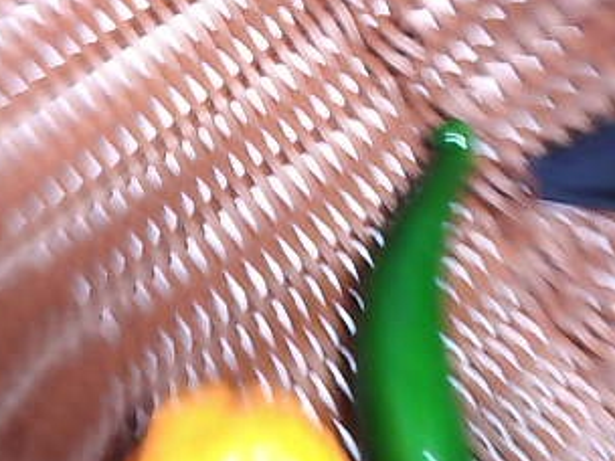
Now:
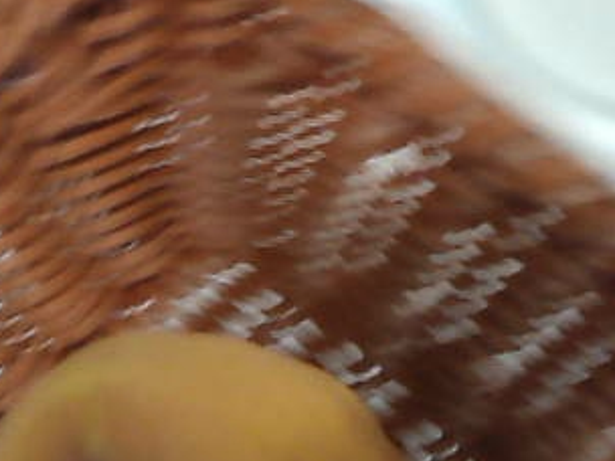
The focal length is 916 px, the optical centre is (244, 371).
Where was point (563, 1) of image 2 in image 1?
out of view
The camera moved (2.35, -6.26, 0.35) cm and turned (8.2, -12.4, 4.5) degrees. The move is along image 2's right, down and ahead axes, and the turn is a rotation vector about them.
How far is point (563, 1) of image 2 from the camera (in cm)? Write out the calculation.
Match in image 1: out of view, so can't triangulate
Depth by eye ≈ 46.3 cm
